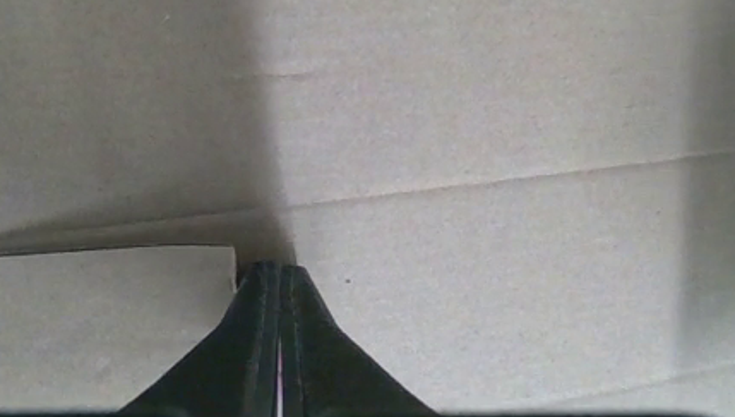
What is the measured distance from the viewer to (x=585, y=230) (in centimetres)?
17.2

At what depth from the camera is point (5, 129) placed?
124 mm

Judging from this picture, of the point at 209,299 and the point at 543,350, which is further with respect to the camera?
the point at 543,350

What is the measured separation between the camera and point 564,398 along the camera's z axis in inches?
7.50

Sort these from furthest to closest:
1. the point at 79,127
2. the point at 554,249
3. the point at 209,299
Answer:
the point at 554,249 > the point at 209,299 > the point at 79,127

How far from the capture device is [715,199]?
0.181 meters

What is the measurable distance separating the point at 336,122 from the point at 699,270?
10.2 cm

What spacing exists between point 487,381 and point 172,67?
0.345ft

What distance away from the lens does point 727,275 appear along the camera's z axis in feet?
0.626

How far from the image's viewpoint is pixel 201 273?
14.5 cm

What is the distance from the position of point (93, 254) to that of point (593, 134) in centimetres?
10.7

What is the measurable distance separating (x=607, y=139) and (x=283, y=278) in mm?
78

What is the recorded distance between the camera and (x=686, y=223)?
7.10 inches

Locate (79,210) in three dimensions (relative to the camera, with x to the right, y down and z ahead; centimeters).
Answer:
(-5.4, 0.0, 13.3)

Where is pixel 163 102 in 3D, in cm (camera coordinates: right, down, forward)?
(-3.7, -1.9, 13.1)

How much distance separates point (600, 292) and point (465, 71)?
67 mm

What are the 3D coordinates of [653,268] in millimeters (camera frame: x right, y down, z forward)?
(67, 14, 183)

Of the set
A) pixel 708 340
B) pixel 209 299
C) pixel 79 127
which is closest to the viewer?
pixel 79 127

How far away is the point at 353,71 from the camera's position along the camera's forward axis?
14.0cm

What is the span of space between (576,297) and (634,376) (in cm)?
3.3

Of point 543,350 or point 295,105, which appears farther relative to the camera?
point 543,350

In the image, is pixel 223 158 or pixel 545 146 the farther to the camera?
pixel 545 146

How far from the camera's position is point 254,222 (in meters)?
0.146
